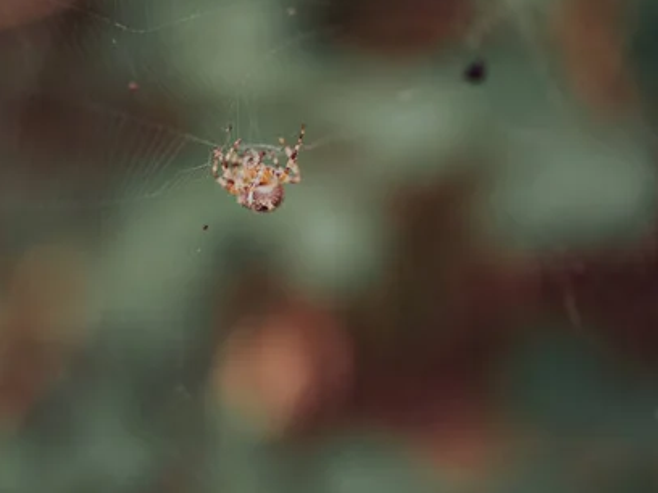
depth at the spider: 246 millimetres.
